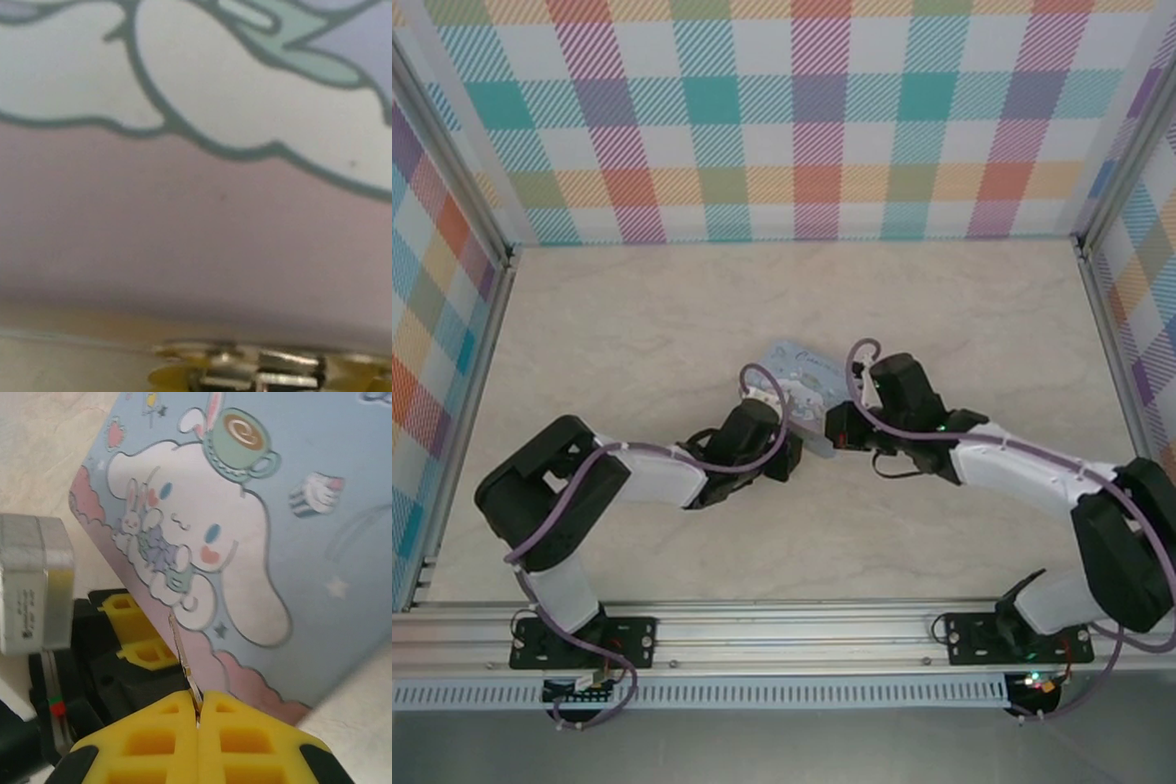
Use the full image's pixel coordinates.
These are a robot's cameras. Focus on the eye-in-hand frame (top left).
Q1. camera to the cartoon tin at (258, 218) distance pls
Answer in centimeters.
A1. About 3.6 cm

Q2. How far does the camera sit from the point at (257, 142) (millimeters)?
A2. About 36 mm

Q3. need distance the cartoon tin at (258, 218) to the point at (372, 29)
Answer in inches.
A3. About 0.6 in

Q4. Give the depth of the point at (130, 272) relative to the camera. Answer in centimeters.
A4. About 3.6 cm

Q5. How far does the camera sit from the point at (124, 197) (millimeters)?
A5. About 36 mm

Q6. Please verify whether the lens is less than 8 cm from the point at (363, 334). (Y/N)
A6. Y

